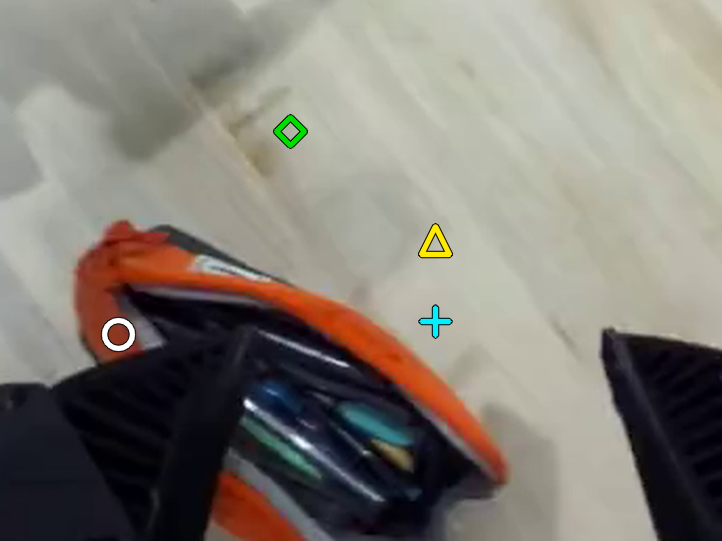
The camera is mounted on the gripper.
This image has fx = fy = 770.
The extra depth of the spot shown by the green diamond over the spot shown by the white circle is 9.4 centimeters.
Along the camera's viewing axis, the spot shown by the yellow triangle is 45.1 centimeters out.
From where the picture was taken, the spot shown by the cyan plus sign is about 44.1 centimeters away.
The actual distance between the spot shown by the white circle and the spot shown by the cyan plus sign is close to 17.3 centimeters.
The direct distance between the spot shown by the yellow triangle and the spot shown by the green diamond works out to 10.6 centimeters.
